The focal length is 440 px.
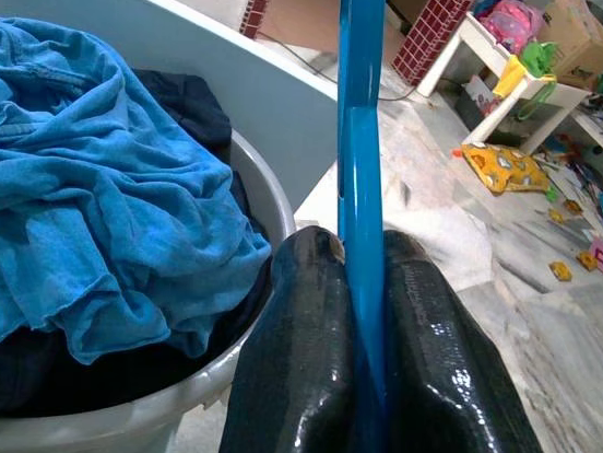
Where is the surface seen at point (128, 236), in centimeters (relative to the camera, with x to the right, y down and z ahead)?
(-8.6, 0.5, 22.5)

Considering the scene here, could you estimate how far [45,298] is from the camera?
201mm

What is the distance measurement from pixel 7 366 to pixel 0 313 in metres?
0.03

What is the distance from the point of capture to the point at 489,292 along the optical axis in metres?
1.33

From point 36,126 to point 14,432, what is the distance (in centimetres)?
15.6

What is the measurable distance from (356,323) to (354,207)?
24mm

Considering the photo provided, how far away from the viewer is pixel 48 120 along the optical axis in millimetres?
259

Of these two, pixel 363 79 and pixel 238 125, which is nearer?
pixel 363 79

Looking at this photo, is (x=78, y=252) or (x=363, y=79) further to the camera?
(x=78, y=252)

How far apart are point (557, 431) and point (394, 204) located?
762 millimetres

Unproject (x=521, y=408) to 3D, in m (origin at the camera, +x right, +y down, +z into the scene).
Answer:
(0.030, 0.025, 0.059)

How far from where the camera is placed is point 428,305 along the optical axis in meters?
0.07

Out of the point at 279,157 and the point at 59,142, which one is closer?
the point at 59,142

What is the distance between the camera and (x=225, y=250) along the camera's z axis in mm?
273

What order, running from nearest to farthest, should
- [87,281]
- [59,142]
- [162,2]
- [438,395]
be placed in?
[438,395], [87,281], [59,142], [162,2]

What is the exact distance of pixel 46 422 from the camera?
21.1 centimetres

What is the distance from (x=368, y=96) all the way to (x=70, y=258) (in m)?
0.17

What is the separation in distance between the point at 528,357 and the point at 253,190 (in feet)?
3.70

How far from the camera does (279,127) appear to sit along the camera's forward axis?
474mm

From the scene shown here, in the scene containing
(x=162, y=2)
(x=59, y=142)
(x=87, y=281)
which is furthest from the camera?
(x=162, y=2)

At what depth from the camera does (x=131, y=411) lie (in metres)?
0.23

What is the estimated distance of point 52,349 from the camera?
0.730ft

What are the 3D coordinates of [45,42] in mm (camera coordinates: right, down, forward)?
(-169, -122, 299)
